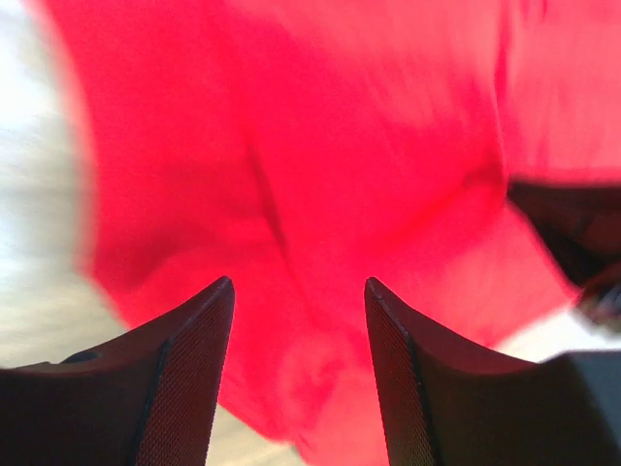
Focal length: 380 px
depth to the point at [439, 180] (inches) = 9
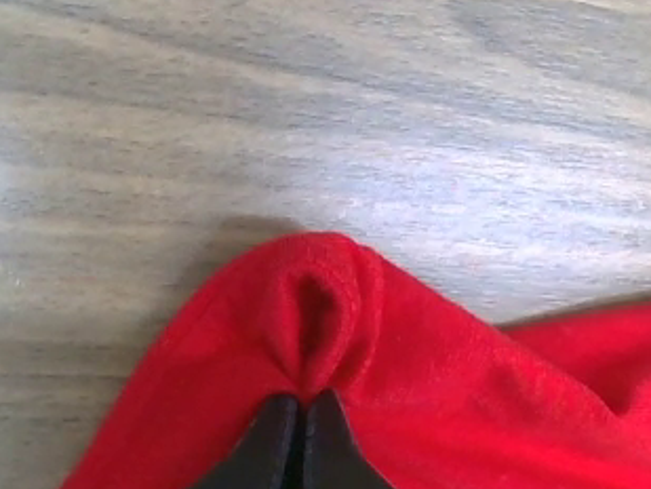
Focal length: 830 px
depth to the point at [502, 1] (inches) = 7
